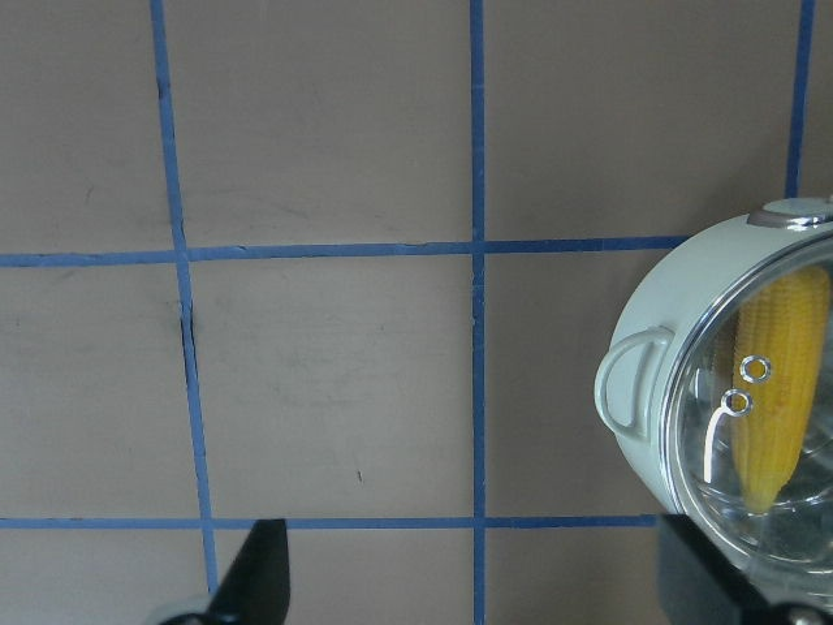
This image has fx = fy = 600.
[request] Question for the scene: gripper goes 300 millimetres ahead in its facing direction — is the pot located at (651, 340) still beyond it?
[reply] No
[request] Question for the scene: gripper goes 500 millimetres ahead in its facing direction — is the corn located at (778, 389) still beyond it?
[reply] No
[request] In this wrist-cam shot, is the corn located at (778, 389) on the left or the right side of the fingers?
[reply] right
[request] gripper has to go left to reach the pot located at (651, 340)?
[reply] No
